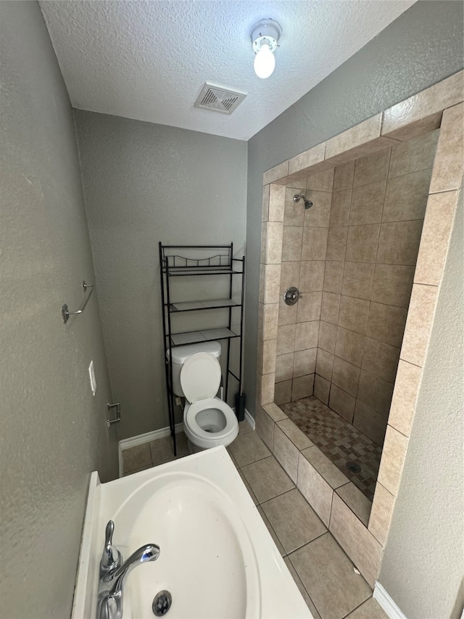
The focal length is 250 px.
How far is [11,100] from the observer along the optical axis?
21.8 inches

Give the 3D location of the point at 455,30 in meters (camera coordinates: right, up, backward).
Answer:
(0.71, 0.88, -0.79)

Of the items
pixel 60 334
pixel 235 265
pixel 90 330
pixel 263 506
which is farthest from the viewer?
pixel 235 265

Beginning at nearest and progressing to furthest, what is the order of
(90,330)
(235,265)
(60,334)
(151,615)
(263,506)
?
(60,334)
(151,615)
(90,330)
(263,506)
(235,265)

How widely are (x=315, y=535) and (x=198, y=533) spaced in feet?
2.83

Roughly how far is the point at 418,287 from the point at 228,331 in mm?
1476

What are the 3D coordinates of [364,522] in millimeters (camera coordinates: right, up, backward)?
(660, -1064, -1249)

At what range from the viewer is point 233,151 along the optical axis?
193cm

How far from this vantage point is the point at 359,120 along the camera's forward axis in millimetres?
1114

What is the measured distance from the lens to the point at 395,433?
3.47ft

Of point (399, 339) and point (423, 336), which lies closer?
point (423, 336)

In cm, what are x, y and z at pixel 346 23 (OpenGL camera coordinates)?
(44, 109, -96)

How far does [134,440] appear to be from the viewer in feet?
6.91

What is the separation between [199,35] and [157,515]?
6.51 ft

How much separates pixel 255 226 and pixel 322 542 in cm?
209

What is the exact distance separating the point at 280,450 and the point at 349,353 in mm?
1013

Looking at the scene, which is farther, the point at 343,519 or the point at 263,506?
the point at 263,506

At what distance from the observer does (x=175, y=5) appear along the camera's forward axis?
89cm

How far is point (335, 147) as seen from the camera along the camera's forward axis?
48.8 inches

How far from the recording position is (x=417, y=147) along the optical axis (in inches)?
64.8

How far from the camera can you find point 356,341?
2.16m

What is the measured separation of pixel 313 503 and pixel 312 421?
2.55ft
